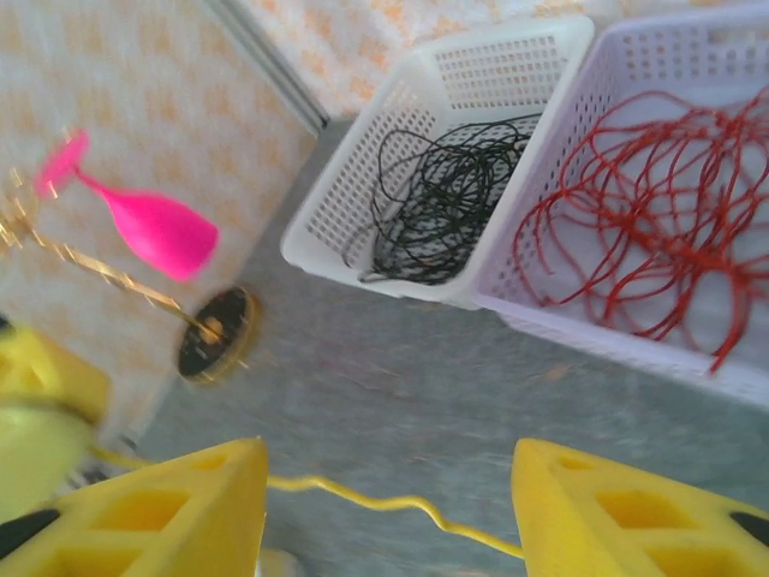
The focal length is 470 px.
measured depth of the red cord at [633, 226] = 0.430 m.
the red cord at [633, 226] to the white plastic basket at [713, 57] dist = 0.188 m.
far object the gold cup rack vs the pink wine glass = The gold cup rack.
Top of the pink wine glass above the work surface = 0.309 m.
